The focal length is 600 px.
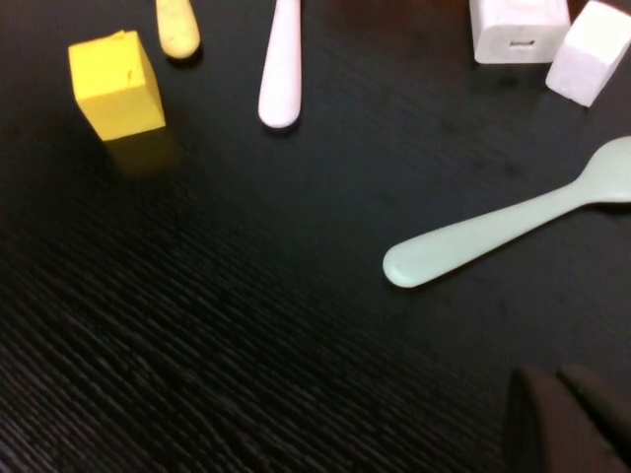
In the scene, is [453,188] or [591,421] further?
[453,188]

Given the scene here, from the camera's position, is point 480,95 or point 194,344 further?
point 480,95

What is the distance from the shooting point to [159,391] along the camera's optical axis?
27.3 cm

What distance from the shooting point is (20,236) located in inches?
12.12

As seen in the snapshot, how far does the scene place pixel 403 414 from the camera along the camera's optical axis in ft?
0.867

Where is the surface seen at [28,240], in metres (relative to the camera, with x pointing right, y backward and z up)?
(-0.145, -0.307, 0.004)

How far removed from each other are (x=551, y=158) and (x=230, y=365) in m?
0.194

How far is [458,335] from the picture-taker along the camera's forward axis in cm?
27.7

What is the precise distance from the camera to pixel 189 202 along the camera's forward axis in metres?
0.312

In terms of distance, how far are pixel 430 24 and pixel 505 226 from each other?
0.444 ft

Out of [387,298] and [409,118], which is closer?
[387,298]

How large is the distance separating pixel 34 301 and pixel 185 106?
0.130 metres

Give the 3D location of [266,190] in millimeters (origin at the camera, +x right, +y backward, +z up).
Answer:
(-25, -312, 31)

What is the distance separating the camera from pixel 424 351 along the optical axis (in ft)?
0.902

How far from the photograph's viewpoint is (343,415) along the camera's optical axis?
26.5cm

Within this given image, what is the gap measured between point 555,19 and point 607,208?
0.103m

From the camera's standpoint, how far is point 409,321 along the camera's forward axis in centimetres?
28.1
